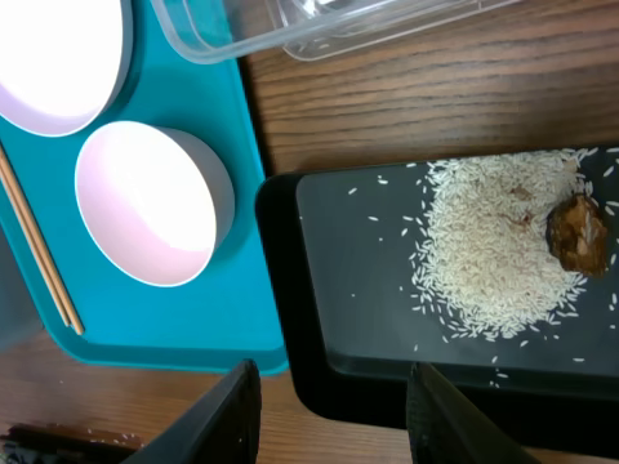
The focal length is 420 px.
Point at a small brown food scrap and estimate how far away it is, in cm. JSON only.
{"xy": [577, 231], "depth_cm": 22.4}
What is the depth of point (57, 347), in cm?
47.0
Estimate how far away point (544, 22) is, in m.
0.219
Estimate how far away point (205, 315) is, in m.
0.371
